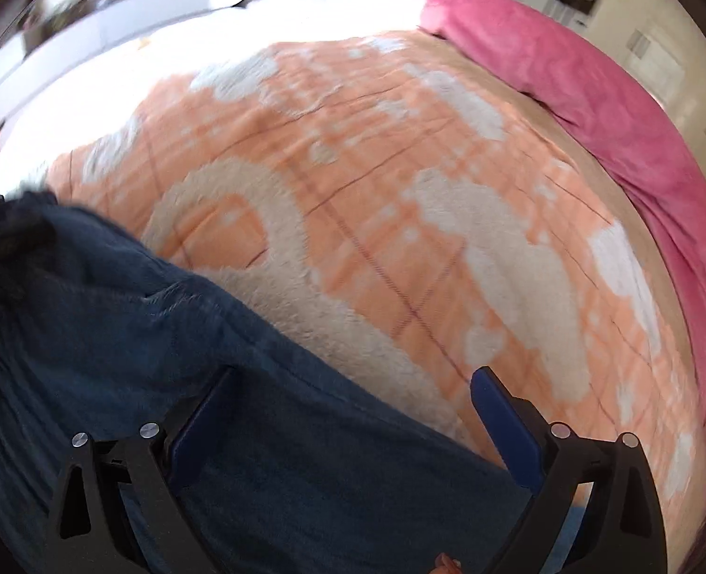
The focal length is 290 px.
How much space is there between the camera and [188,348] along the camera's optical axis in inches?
3.96

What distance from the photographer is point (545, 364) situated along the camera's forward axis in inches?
5.19

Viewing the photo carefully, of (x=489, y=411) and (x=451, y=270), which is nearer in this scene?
(x=489, y=411)

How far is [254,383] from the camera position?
0.341 ft

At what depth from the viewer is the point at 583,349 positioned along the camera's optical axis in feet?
0.458

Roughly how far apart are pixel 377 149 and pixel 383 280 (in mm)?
97

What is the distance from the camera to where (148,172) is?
138 millimetres

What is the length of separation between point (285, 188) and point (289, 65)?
0.178m

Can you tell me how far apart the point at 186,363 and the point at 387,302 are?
0.092 metres

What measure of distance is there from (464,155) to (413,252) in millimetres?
112

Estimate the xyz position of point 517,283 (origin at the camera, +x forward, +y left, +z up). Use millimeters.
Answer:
(151, -97, 3)

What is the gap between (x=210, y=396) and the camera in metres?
0.081

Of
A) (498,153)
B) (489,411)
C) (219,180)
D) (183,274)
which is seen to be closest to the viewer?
(489,411)

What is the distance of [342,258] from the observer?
0.449 ft

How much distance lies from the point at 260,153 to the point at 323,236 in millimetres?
72

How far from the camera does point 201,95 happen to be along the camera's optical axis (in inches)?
6.96

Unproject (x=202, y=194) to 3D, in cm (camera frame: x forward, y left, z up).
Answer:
(13.7, 8.2, 5.1)

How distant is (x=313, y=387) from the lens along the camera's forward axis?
0.105 meters

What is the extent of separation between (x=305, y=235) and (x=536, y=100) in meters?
0.507

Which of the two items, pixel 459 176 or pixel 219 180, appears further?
pixel 459 176

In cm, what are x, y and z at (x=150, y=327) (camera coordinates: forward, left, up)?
(9.8, 8.5, -1.7)

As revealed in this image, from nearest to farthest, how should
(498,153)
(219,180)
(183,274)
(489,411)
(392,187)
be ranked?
(489,411)
(183,274)
(219,180)
(392,187)
(498,153)
